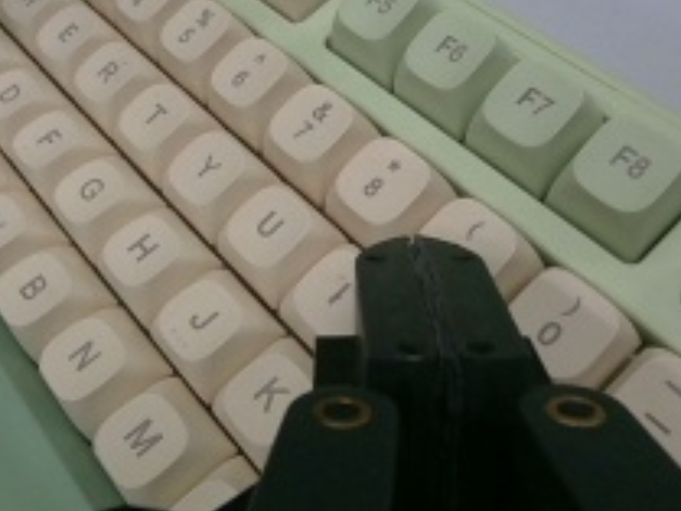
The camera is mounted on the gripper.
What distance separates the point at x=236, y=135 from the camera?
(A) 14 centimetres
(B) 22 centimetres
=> A
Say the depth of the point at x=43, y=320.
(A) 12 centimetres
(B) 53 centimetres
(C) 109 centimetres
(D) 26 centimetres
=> A
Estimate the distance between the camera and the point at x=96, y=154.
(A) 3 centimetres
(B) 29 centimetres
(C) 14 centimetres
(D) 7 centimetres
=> C
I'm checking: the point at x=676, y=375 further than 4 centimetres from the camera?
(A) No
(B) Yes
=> B
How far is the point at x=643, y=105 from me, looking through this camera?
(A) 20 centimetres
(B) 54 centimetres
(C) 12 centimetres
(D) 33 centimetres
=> C
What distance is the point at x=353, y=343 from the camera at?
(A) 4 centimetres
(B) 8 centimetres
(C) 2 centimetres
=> B
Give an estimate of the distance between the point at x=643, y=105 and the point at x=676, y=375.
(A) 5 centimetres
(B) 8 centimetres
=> A
